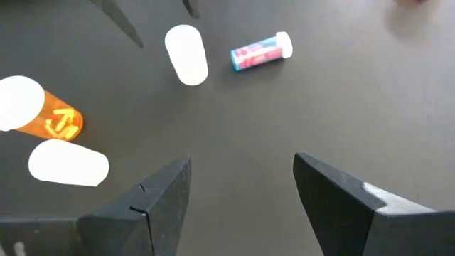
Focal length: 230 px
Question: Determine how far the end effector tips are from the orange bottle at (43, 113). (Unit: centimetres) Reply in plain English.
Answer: 18.8 centimetres, roughly.

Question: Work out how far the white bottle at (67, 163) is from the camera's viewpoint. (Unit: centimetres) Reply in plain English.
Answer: About 18.1 centimetres.

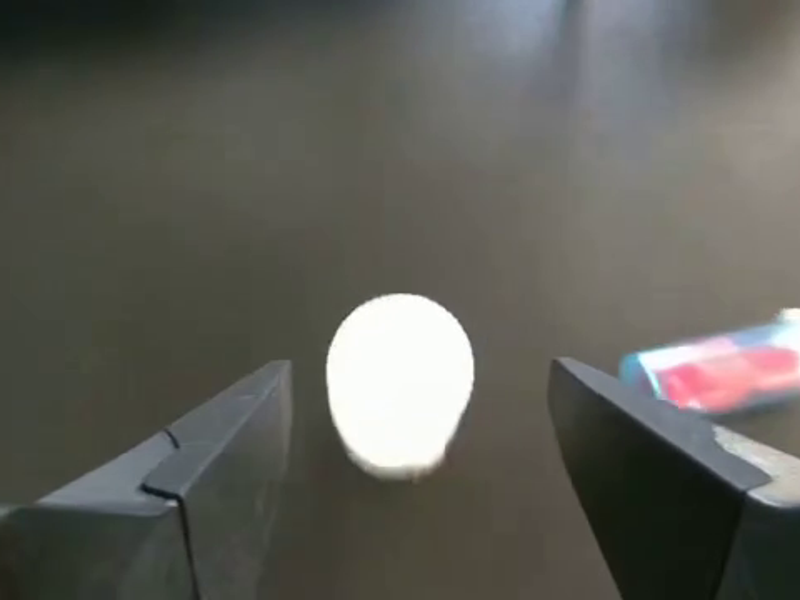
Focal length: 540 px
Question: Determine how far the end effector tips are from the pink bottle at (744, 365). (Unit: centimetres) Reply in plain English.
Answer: 10.9 centimetres, roughly.

